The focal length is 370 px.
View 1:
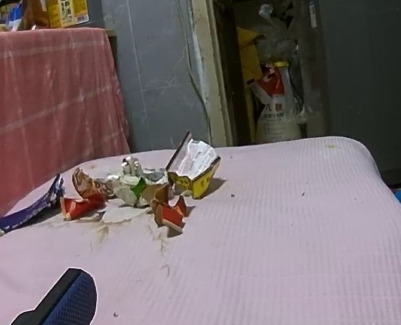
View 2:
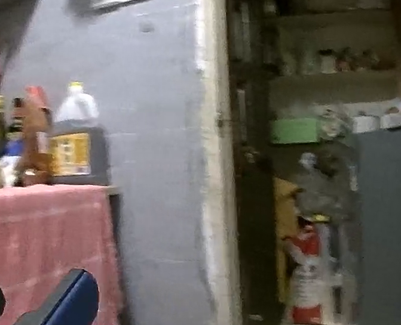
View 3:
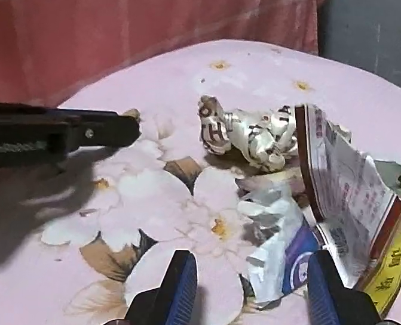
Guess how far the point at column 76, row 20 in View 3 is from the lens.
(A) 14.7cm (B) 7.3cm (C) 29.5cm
C
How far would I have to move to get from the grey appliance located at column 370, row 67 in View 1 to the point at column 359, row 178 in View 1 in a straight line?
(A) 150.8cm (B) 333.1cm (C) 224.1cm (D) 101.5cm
D
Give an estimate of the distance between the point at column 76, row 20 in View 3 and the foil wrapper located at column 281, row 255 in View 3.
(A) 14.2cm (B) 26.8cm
B
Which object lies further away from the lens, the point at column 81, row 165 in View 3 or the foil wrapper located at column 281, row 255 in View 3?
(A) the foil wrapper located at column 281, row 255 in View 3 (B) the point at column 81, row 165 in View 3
B
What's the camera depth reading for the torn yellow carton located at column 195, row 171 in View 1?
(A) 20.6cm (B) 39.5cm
B
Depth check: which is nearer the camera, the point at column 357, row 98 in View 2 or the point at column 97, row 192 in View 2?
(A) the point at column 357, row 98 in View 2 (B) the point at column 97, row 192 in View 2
B
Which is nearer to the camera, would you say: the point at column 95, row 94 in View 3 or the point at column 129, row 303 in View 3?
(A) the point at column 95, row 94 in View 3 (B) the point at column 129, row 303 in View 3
B
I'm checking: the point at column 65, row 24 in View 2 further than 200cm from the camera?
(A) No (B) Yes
A
